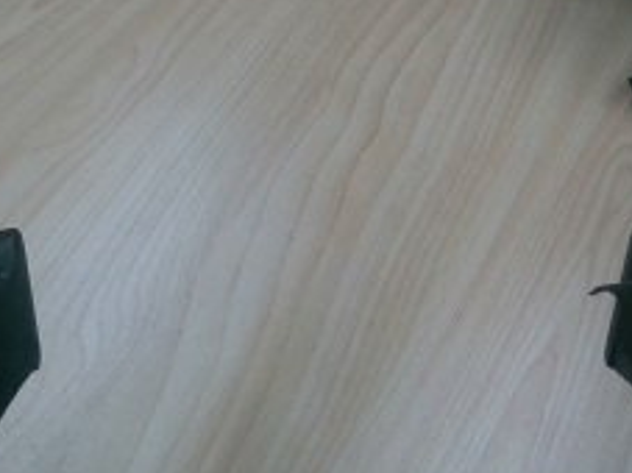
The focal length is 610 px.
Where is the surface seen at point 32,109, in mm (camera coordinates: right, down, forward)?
(-133, -59, 276)

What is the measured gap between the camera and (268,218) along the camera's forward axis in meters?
0.260

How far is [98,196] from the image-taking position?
0.257 meters

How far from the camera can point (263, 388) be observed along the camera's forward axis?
223mm

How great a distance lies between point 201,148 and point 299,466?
0.145 meters

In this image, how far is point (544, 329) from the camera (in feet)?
0.811

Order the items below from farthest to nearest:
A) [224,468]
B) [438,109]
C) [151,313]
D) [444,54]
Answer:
[444,54] > [438,109] > [151,313] > [224,468]

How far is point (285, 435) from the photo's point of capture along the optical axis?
215 millimetres

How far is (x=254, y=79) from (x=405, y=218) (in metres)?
0.103

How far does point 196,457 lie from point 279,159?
5.27 inches

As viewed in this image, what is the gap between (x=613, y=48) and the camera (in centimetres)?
33.5

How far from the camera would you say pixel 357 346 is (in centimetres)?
23.5

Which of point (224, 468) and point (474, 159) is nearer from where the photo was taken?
point (224, 468)

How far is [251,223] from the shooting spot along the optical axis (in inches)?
10.14

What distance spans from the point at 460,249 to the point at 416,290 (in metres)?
0.029

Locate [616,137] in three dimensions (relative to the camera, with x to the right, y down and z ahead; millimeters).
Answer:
(145, -47, 302)

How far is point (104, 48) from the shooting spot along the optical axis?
0.980 feet

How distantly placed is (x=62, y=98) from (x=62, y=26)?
49mm

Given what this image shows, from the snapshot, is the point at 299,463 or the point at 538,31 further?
the point at 538,31

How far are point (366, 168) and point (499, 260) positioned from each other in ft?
0.232

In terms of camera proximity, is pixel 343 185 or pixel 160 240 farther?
pixel 343 185

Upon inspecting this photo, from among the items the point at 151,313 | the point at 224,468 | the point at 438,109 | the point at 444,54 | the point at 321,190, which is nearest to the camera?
the point at 224,468

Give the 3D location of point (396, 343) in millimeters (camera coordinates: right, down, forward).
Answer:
(31, 42, 238)
